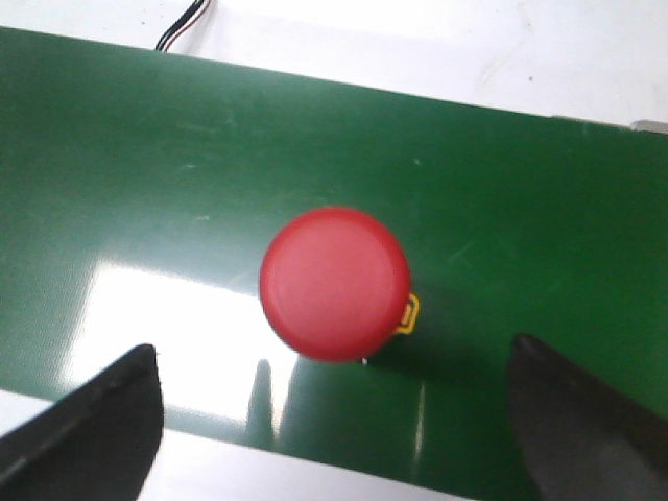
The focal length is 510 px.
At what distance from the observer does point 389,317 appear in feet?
0.341

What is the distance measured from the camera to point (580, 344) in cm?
19.3

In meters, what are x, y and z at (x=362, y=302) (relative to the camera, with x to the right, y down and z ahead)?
(0.007, 0.013, 0.104)

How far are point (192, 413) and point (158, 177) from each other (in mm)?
95

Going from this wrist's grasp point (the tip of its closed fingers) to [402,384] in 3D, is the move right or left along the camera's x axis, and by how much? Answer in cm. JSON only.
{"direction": "right", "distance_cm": 2.4}

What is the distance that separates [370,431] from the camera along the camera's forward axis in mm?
190

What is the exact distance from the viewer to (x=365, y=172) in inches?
8.33

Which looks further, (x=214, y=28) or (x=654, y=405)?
(x=214, y=28)

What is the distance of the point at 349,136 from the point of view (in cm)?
21.5

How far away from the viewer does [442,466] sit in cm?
18.6

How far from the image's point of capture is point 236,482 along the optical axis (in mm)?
253

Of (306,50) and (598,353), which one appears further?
(306,50)

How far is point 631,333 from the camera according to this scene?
0.634 feet

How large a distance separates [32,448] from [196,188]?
0.149 metres

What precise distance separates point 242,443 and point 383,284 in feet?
0.384

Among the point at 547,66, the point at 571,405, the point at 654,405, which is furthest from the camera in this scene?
the point at 547,66

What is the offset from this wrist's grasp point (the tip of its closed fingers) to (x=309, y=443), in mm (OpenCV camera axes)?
(-11, 43, 74)

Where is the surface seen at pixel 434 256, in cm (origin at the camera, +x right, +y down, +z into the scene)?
(4.1, 0.7, 20.3)

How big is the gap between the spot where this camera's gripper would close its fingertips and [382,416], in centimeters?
8.3

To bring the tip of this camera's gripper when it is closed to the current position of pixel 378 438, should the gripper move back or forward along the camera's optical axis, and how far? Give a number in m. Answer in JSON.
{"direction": "forward", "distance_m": 0.073}

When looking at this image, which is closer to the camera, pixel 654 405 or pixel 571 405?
pixel 571 405

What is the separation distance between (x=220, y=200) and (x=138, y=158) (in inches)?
1.59

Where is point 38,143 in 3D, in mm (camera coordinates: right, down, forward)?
(-124, -40, 220)

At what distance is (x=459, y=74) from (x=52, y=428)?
0.274 m

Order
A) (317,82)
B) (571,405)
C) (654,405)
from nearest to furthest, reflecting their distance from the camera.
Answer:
(571,405)
(654,405)
(317,82)

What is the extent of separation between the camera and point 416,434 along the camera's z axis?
189 mm
